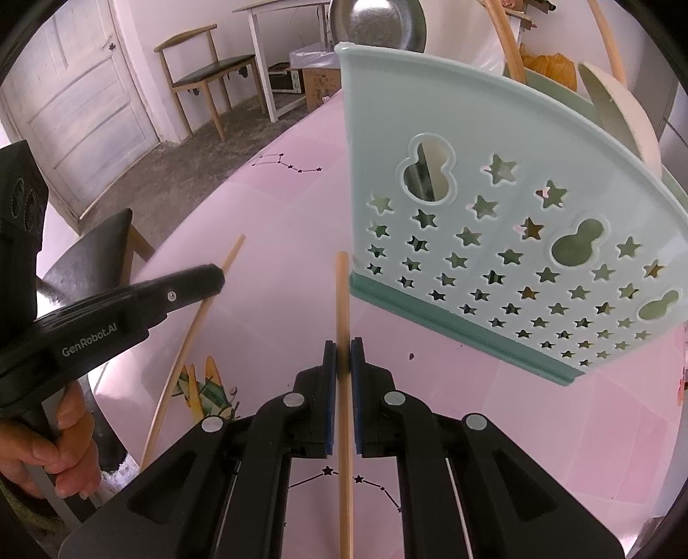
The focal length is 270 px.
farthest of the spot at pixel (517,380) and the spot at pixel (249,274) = the spot at pixel (249,274)
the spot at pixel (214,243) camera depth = 19.0 cm
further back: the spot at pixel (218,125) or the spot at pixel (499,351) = the spot at pixel (218,125)
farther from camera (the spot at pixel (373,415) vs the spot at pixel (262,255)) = the spot at pixel (262,255)
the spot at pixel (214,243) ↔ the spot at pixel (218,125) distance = 130.8 cm
